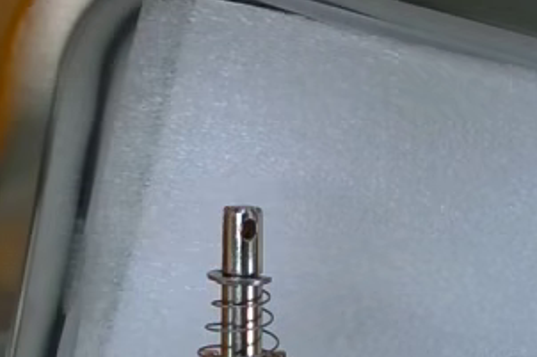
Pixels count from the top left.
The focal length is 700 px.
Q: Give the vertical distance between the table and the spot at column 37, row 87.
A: 2.9 centimeters
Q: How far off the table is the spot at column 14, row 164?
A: 2.8 centimeters
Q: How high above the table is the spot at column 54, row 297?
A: 1.7 centimeters
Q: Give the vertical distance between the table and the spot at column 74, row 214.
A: 1.6 centimeters
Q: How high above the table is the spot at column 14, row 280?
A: 2.7 centimeters
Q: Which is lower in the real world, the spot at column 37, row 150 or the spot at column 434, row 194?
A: the spot at column 434, row 194
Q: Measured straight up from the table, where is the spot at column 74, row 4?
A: 2.9 centimeters
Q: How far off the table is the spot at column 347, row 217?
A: 0.0 centimeters
